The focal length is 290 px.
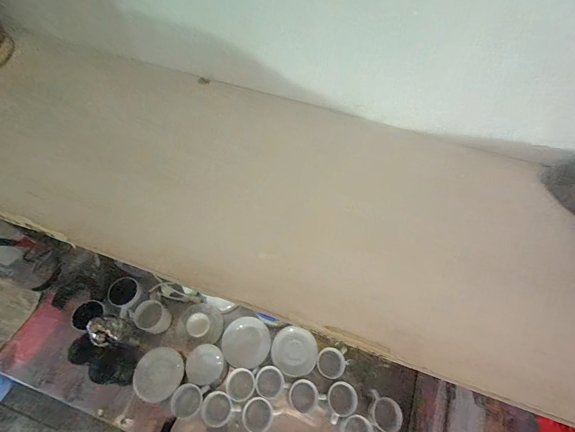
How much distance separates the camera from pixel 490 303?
36.9cm

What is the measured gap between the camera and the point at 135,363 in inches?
37.10

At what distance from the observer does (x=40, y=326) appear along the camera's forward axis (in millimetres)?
977

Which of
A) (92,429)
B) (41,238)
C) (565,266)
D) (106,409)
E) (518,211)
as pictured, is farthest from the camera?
(92,429)

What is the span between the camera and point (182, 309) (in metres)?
1.003

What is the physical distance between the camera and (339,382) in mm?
882

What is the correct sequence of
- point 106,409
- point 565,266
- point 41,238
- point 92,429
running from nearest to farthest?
point 565,266, point 41,238, point 106,409, point 92,429

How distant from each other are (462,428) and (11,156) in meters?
1.077

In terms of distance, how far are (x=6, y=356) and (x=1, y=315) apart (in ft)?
0.452

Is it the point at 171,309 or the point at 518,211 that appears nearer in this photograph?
the point at 518,211

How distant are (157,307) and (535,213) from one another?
3.273 feet

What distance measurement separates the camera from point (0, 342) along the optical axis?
950 mm

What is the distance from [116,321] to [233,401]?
408 millimetres

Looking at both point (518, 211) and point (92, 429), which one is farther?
point (92, 429)

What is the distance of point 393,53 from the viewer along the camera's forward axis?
681mm

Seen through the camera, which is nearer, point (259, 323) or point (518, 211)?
point (518, 211)

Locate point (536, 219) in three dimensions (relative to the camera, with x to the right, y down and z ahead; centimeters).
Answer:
(29.6, 0.5, 34.9)

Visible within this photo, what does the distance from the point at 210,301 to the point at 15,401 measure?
134.0 cm

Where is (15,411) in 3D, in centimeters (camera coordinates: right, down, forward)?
(-139.4, 99.8, 146.4)

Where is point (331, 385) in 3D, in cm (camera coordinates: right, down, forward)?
(13.2, 51.6, 87.8)

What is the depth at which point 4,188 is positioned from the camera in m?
0.564

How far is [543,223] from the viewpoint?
344 millimetres

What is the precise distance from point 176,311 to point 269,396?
0.413 m
